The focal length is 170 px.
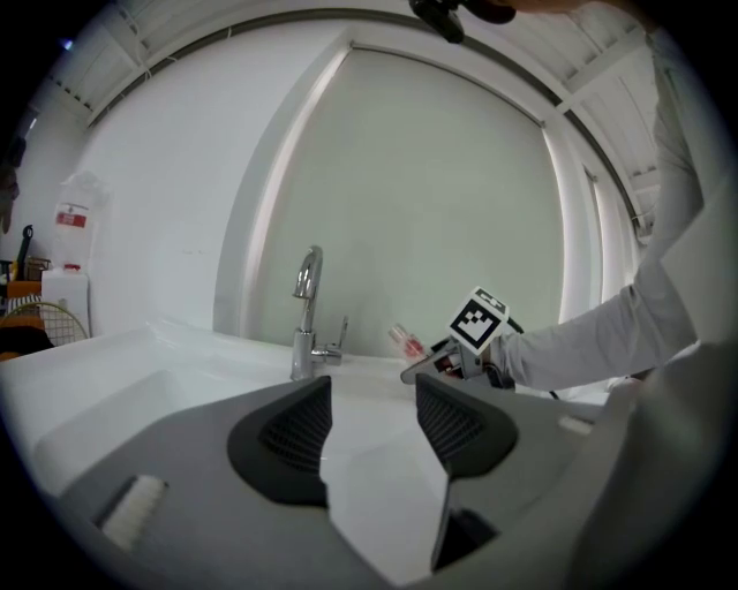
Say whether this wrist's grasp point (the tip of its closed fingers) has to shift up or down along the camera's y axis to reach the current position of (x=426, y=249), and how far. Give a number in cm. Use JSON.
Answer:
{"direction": "up", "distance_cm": 20.2}

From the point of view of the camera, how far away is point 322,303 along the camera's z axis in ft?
1.727

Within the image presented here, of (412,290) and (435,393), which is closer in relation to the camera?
(435,393)

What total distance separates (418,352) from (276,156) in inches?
28.21

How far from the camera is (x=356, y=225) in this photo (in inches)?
21.34

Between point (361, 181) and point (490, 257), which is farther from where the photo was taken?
point (490, 257)

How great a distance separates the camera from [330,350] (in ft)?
1.082

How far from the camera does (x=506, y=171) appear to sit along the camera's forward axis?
2.107ft

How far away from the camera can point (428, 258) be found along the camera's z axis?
57.5cm

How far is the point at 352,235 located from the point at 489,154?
2.706 feet

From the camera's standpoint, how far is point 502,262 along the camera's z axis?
624 millimetres

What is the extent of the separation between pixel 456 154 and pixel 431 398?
0.906m

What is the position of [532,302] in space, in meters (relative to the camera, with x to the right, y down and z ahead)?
(0.763, 0.047, 0.655)

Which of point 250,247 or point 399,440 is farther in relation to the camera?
point 250,247

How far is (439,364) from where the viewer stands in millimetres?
250

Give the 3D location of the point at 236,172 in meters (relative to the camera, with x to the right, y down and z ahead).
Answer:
(-0.361, -0.323, 0.339)

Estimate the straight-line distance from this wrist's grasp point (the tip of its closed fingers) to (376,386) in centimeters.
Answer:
26.3

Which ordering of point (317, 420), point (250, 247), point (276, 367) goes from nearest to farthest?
point (317, 420) → point (276, 367) → point (250, 247)

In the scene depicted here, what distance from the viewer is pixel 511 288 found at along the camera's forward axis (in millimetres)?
632

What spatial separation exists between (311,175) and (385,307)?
522mm

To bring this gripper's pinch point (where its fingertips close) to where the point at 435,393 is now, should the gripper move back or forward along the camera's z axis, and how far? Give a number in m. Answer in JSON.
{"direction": "back", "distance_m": 0.035}

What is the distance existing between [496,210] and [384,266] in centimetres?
57.9

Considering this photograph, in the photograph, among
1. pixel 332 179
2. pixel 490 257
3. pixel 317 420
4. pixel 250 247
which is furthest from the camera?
pixel 490 257

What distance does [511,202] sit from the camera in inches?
25.17

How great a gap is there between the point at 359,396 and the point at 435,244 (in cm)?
52.3

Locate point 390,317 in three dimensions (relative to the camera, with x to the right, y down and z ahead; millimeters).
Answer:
(59, 81, 555)

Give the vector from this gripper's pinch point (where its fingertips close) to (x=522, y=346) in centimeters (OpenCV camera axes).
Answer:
(21.5, 2.6, 9.3)
